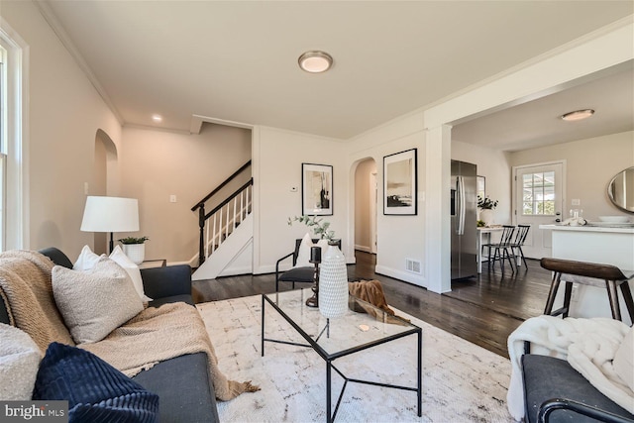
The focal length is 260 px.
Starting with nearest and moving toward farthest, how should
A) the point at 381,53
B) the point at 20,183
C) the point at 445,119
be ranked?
the point at 20,183, the point at 381,53, the point at 445,119

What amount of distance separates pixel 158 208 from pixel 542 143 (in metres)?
7.61

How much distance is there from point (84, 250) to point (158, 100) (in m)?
2.49

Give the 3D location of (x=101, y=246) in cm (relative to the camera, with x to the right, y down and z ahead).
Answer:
(-345, 56, 414)

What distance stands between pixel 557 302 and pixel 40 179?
4065mm

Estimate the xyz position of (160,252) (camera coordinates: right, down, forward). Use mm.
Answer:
(-2738, 713, 4531)

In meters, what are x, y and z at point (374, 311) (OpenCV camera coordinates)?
(0.37, 0.64, 1.65)

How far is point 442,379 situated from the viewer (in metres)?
1.59

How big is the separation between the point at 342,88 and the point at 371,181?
13.3 feet

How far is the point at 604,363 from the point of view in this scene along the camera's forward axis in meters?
0.99

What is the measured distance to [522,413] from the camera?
1280 millimetres

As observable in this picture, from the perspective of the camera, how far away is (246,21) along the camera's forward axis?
1946 millimetres

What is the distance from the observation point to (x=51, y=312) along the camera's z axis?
1.11 metres

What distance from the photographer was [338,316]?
1.55 metres

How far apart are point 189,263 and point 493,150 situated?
268 inches

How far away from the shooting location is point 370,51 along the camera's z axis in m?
2.28

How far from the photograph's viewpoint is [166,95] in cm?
319

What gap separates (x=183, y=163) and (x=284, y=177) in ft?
6.26

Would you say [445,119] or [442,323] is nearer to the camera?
[442,323]

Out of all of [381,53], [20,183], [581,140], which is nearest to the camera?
[20,183]

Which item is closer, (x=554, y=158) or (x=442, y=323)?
(x=442, y=323)

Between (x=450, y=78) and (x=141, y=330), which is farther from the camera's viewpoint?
(x=450, y=78)

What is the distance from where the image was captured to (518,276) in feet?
13.7
